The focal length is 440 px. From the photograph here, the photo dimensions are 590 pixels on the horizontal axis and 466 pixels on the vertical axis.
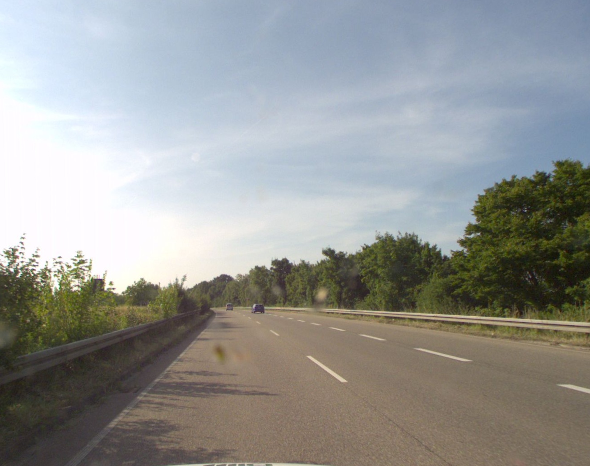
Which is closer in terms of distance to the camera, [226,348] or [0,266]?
[0,266]

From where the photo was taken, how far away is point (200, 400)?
21.6ft

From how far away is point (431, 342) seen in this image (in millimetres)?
16517

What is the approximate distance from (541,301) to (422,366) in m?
18.0

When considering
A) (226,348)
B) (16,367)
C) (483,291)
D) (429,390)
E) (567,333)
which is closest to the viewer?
(16,367)

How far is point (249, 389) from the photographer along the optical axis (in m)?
7.52

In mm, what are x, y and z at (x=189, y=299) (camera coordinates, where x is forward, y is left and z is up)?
(29584, 7467, -4572)

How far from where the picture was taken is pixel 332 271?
49.8 metres

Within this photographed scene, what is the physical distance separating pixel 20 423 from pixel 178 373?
4942 millimetres

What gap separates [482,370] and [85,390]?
8.17 metres

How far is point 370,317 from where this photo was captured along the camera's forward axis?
1327 inches

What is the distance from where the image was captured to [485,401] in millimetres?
6801

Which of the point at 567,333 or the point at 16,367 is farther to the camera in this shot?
the point at 567,333

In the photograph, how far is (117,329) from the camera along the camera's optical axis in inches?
452

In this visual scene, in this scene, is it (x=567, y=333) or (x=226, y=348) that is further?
(x=567, y=333)

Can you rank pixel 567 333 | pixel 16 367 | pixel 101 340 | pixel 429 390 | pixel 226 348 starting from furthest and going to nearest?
pixel 567 333
pixel 226 348
pixel 101 340
pixel 429 390
pixel 16 367

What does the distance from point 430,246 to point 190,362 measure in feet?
131

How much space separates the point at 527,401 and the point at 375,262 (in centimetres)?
3091

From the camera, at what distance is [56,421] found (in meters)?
4.78

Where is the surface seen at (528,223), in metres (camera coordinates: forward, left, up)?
(27.65, -13.02, 0.28)

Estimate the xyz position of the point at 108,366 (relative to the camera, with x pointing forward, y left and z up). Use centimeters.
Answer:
(869, 406, -284)

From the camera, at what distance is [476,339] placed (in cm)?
1757

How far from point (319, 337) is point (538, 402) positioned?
12.6m
